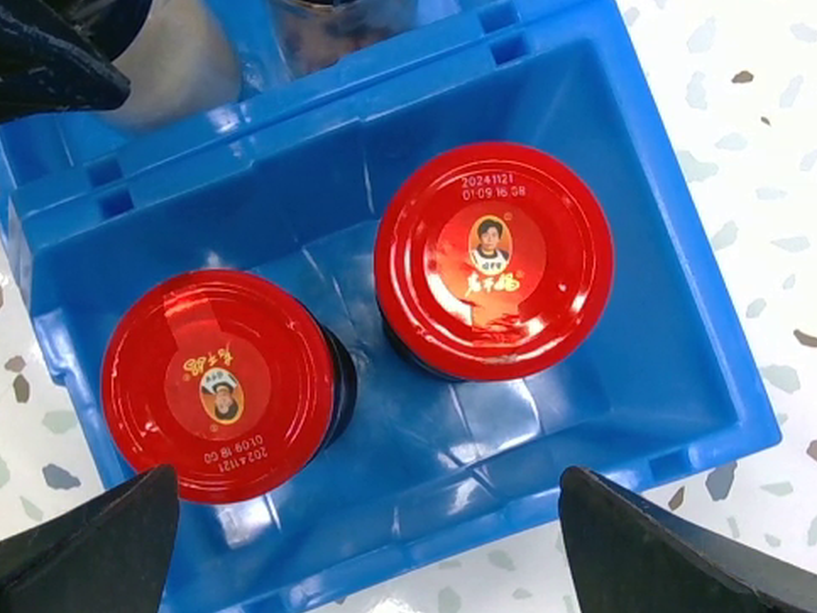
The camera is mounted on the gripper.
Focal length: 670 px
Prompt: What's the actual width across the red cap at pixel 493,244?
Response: 6.4 centimetres

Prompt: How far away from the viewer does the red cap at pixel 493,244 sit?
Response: 18.0 centimetres

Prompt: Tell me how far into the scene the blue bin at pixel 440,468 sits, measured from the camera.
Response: 31.7 centimetres

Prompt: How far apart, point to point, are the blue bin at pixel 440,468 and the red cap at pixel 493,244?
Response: 15.5 centimetres

